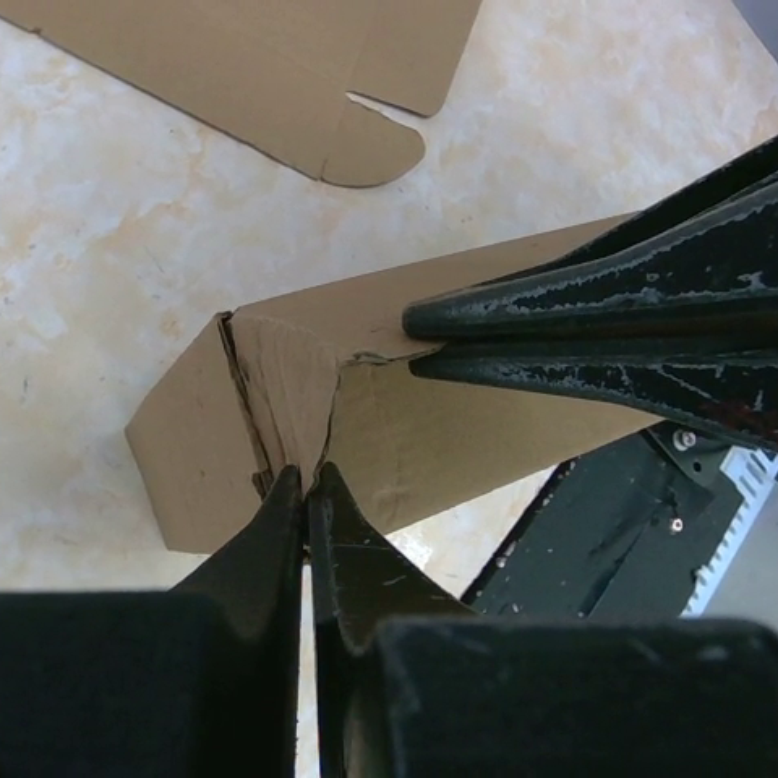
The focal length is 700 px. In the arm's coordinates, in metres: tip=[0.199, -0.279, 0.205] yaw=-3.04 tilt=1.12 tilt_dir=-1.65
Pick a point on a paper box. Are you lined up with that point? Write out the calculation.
Paper box: at (287, 389)
Going straight down, the gripper lands at: (169, 516)
Error right in the picture ≈ -0.006 m (measured parallel to the ground, though from here the point appears right of the landing spot)
Error up in the picture ≈ 0.019 m
Picture right, in the arm's axes = (cos(yaw), sin(yaw)) = (cos(-3.04), sin(-3.04)) = (-0.995, -0.101)
Picture up, in the arm's axes = (-sin(yaw), cos(yaw)) = (0.101, -0.995)
Move = error right × picture right + error up × picture up = -0.006 × (-0.995, -0.101) + 0.019 × (0.101, -0.995) = (0.008, -0.018) m
Target = tip + move = (0.199, -0.279) + (0.008, -0.018) = (0.207, -0.297) m
Length of the move = √(0.008² + (-0.018)²) = 0.01970 m
Lined up (within 0.02 m)? 0.01970 < 0.02, so yes
